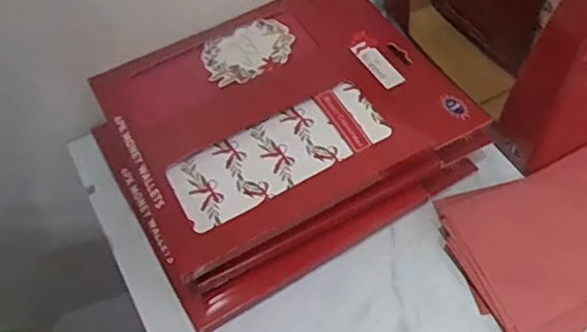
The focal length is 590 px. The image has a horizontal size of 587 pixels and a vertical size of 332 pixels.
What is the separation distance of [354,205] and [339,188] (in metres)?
0.019

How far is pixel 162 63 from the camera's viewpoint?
18.54 inches

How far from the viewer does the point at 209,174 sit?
40.1cm

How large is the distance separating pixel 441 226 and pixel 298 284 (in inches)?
4.37

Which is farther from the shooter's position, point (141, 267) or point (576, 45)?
point (141, 267)

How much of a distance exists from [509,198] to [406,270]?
3.67 inches

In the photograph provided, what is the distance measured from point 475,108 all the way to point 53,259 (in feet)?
1.403

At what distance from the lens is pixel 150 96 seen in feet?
1.486

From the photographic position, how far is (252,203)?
38.6cm

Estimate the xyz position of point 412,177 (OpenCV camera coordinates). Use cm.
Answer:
(8.3, 0.8, 40.9)

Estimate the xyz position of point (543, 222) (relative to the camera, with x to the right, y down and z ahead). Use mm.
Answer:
(177, 40, 407)

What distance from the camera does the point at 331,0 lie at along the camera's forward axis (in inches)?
20.36

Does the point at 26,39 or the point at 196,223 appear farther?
the point at 26,39

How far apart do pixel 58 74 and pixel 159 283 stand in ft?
0.615

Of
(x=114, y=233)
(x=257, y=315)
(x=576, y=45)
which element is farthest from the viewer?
(x=114, y=233)

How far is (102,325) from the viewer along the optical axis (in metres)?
0.702

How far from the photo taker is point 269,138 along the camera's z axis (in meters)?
0.413

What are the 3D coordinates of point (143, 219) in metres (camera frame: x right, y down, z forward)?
(-0.105, 0.038, 0.430)

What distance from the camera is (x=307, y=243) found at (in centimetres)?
40.0

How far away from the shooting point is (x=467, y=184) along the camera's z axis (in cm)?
44.4

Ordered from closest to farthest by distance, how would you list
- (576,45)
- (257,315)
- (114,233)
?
1. (576,45)
2. (257,315)
3. (114,233)

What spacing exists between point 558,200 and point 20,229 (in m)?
0.454

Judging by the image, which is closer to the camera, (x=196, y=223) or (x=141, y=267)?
(x=196, y=223)
